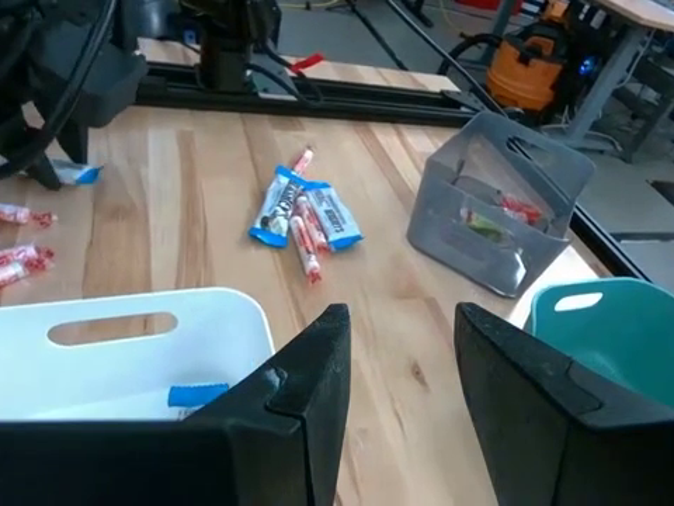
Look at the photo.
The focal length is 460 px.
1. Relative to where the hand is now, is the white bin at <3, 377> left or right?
Left, as far as I can tell.
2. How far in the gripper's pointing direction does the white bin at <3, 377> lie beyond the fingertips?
8.1 cm along the approach axis.
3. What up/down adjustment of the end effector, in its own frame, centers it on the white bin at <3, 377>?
Shift 7.5 cm down.
